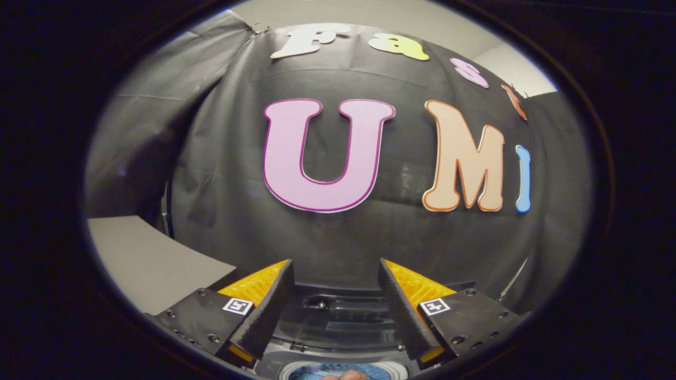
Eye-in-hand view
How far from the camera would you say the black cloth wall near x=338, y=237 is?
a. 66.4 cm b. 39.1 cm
b
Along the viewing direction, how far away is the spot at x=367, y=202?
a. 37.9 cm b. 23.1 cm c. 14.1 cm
a
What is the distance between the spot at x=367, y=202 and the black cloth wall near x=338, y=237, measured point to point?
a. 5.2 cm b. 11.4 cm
b
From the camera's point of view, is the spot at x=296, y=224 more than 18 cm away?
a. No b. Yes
b
